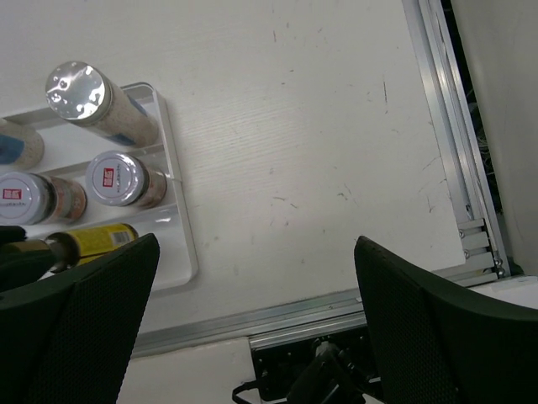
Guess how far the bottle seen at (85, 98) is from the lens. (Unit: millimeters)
about 308 millimeters
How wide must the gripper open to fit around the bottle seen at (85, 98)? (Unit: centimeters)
about 5.1 centimeters
